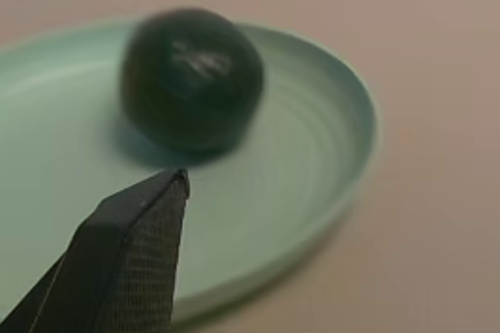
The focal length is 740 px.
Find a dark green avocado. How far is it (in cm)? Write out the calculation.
Pixel: (192, 74)
Opposite edges: (124, 54), (255, 106)
Size in pixels = sqrt((255 - 124)**2 + (106 - 54)**2) = 141 px
Actual size ~ 5.1 cm
Depth = focal length * actual size / size in pixels = 740 * 5.1 / 141 = 26.8 cm
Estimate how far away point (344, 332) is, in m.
0.234
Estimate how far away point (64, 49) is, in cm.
33.9
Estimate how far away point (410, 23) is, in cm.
39.8
